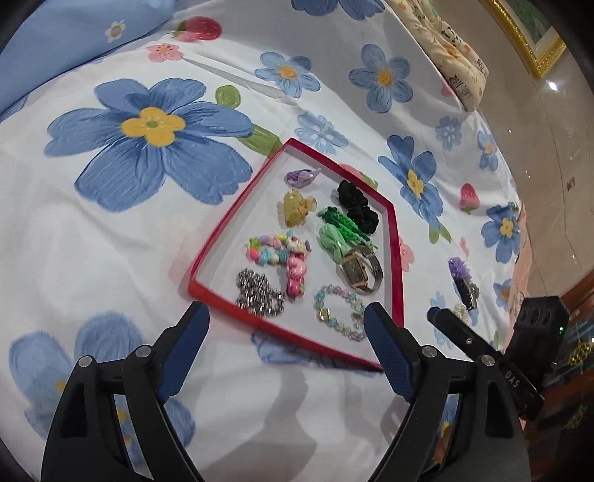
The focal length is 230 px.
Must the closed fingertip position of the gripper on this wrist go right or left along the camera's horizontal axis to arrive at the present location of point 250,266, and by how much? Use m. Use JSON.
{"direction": "left", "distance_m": 0.032}

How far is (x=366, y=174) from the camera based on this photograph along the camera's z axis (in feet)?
1.333

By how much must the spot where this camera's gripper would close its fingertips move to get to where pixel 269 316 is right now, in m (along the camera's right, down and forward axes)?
(-0.014, 0.025, 0.053)

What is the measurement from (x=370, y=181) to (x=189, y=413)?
423 mm

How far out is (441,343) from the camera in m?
0.287

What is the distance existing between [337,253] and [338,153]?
0.240m

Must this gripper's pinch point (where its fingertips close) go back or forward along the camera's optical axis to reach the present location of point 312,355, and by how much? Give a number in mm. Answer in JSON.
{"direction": "forward", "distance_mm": 41}

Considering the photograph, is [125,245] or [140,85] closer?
[125,245]

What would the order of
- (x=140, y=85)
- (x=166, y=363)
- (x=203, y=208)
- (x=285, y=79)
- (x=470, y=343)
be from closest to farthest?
(x=166, y=363) < (x=470, y=343) < (x=203, y=208) < (x=140, y=85) < (x=285, y=79)

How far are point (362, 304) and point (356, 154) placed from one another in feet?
1.042

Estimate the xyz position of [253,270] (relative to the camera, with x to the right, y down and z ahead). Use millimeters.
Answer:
(-29, 23, 201)

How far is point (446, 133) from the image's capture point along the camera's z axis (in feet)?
1.581

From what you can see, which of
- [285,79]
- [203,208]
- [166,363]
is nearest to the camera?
[166,363]

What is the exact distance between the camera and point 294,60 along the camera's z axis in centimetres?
38.1

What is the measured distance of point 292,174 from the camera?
0.299 metres

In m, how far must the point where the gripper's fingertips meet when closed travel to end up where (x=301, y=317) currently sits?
0.076

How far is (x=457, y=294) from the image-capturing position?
1.319 ft

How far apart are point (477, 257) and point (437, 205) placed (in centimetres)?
28.5

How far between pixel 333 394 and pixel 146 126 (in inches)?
12.86

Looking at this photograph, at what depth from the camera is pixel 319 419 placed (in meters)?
0.115

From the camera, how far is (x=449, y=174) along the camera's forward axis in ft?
1.828

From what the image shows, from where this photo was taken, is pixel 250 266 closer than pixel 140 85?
Yes

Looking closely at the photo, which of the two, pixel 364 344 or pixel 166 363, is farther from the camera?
pixel 364 344

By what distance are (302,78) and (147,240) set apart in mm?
445

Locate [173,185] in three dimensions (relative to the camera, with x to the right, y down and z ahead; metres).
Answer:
(-0.107, -0.056, 0.194)

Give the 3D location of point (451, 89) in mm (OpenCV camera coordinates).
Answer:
(449, -421, 389)

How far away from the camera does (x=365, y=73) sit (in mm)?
384
